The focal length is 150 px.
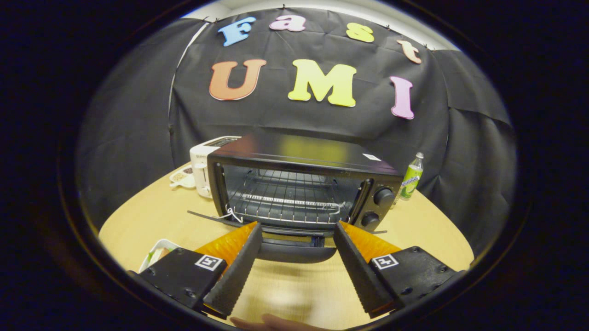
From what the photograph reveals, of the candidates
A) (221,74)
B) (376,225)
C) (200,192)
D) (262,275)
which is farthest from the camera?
(221,74)

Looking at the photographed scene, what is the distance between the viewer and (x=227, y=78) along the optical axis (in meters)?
0.60

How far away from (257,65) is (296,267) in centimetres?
96.3

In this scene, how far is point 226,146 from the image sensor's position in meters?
0.24

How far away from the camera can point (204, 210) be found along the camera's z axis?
321 millimetres

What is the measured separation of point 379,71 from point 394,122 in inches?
14.54

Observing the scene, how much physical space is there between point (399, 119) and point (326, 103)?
42.0cm

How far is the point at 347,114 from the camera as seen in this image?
0.67m

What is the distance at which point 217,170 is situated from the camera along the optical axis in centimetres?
21.0

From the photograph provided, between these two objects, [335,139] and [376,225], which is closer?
[376,225]

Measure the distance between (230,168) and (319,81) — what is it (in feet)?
2.27

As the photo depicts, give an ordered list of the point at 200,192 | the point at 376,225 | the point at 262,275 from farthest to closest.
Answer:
1. the point at 200,192
2. the point at 376,225
3. the point at 262,275

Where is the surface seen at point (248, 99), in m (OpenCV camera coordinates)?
(-0.246, -0.406, 0.641)

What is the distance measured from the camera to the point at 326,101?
2.164ft

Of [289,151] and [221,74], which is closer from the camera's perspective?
[289,151]

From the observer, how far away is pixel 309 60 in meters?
0.61

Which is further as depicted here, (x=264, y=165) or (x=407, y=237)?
(x=407, y=237)

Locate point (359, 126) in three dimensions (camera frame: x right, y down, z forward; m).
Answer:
(0.307, -0.255, 0.676)

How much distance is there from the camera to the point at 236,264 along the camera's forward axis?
7.2 centimetres

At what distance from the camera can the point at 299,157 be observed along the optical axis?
8.70 inches

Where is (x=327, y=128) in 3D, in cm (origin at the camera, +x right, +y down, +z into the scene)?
(14.5, -23.5, 68.2)

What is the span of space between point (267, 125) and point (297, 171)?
0.56 m

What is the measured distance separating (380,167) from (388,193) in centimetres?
5.3
